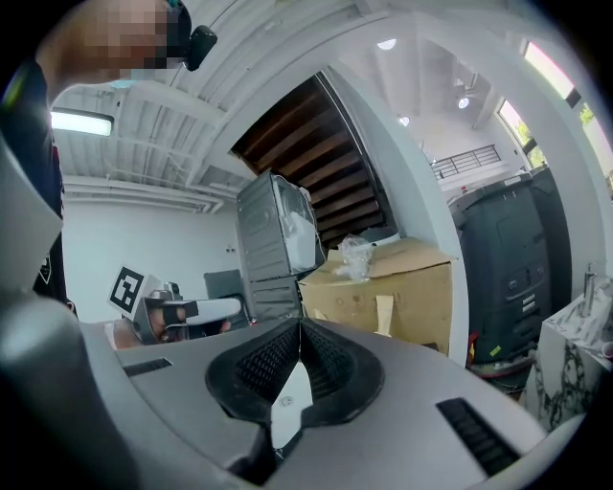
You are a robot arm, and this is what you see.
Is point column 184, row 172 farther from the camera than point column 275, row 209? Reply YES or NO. YES.
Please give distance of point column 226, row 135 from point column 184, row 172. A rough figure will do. Approximately 1.0 m.
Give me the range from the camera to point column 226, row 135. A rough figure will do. Approximately 1.2 m.
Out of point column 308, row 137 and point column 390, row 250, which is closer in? Point column 390, row 250.
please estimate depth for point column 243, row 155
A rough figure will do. Approximately 1.6 m.
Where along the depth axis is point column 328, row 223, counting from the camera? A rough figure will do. Approximately 2.4 m.
